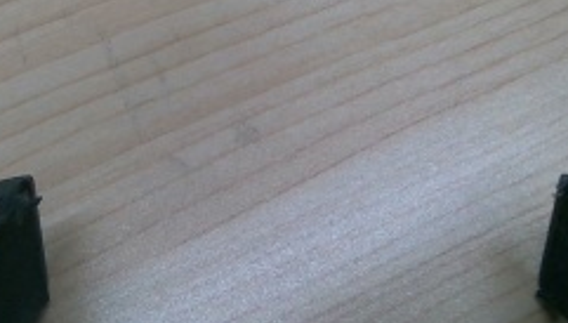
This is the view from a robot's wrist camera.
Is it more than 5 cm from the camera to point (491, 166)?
yes

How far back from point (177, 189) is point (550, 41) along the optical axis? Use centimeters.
2.3 cm

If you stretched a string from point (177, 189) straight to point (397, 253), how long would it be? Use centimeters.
4.6 cm

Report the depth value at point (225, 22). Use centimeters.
12.4 cm

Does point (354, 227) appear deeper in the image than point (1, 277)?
yes

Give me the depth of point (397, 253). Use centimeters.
10.2 cm

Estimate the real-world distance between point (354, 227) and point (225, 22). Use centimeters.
5.9 cm

